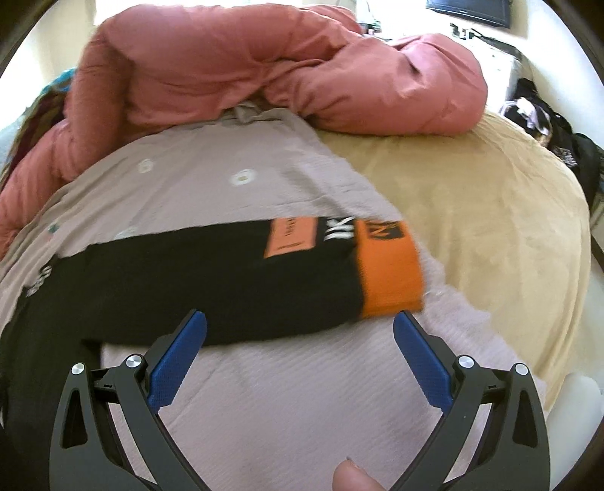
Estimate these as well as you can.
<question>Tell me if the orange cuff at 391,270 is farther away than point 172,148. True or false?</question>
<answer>false</answer>
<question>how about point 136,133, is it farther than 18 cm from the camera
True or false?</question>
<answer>true</answer>
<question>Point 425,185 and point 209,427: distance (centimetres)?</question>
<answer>about 32.8 cm</answer>
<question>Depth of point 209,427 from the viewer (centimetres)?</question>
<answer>about 11.7 cm</answer>
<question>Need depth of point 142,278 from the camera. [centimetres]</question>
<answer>about 20.1 cm</answer>
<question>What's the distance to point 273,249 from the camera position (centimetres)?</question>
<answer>about 19.9 cm</answer>
